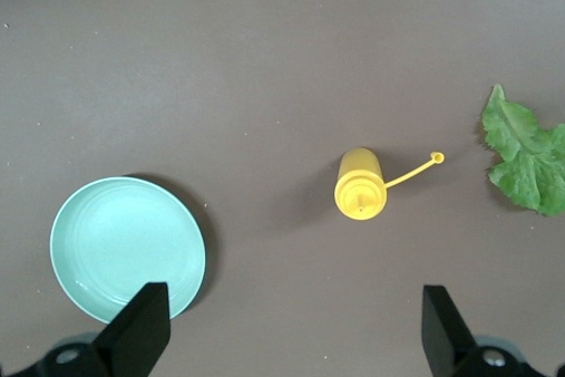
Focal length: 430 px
Robot self-check: advance 9 inches in gripper direction; still short of the leaf at (546, 168)? (Y/N) -> Y
how much left or right till im lined up with the leaf at (546, 168)
Round it. -> 11 inches right
In this image, is the yellow squeeze bottle at (361, 189) less than 4.2 inches from the tips of the fingers? (Y/N) -> N
